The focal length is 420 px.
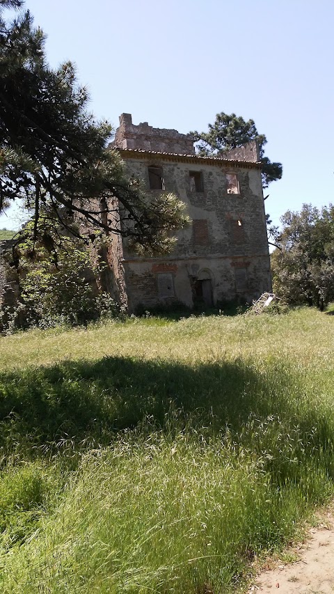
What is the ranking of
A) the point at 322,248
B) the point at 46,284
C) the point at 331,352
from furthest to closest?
the point at 322,248 → the point at 46,284 → the point at 331,352

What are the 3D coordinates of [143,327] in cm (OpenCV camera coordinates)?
(-88, 115, 1568)

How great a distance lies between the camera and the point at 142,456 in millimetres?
3949

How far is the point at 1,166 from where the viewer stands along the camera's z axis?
5.18 m

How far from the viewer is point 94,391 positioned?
616cm

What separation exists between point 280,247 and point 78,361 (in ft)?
74.5

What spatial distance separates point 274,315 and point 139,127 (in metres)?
13.9

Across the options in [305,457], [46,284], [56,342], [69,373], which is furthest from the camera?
[46,284]

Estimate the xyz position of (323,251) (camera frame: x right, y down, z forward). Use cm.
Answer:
(1018, -293, 2705)

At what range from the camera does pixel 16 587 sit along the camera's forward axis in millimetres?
2285

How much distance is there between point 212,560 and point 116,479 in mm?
1004

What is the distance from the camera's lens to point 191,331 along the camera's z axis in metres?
13.8

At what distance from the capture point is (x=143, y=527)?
293 cm

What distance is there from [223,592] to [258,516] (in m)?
0.79

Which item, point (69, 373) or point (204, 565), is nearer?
point (204, 565)

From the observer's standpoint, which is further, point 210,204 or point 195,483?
point 210,204

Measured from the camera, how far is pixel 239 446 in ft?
13.6

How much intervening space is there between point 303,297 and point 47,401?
24.2 meters

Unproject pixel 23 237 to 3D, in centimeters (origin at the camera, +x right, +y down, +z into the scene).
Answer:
(-296, -123, 858)

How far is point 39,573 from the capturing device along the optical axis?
7.71 ft

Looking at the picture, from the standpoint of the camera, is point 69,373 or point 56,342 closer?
point 69,373

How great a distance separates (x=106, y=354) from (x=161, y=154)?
13.7 metres

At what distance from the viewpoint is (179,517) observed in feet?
10.2
